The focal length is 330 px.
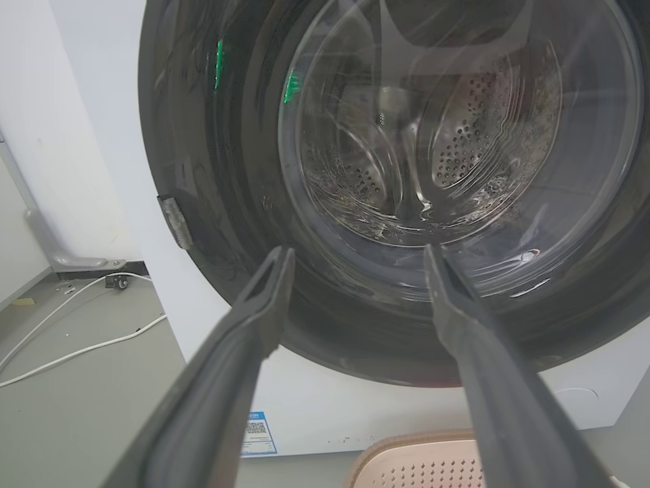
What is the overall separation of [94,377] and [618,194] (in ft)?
3.170

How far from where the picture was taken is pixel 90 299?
3.408 ft

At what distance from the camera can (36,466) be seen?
1.986ft

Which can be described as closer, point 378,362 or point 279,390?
point 378,362

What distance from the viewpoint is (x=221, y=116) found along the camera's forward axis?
262mm

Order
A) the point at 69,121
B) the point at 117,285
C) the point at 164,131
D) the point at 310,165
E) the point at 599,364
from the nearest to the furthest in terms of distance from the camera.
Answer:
the point at 164,131, the point at 310,165, the point at 599,364, the point at 69,121, the point at 117,285

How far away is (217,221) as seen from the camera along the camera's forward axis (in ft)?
0.975

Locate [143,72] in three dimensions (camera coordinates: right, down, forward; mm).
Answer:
(-128, -121, 245)

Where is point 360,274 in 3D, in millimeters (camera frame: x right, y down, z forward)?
(38, 32, 357)

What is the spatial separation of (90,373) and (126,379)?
0.099 metres

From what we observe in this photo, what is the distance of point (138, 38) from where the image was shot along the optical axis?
25.6cm

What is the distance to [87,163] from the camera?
943 millimetres

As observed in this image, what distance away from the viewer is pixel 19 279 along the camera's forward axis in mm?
974

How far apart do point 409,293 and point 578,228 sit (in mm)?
180

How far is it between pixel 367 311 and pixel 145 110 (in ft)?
0.853

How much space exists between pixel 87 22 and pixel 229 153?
0.445ft

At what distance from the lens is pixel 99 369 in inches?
31.22

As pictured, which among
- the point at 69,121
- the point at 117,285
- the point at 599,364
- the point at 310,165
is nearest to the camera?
the point at 310,165

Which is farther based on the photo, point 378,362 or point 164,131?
point 378,362

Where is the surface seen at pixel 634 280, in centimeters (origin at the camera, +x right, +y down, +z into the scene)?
(29.0, 3.6, 27.7)

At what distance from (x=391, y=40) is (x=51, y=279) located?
1.275 meters

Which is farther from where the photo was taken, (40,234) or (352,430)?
(40,234)

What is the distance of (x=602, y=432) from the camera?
0.497m
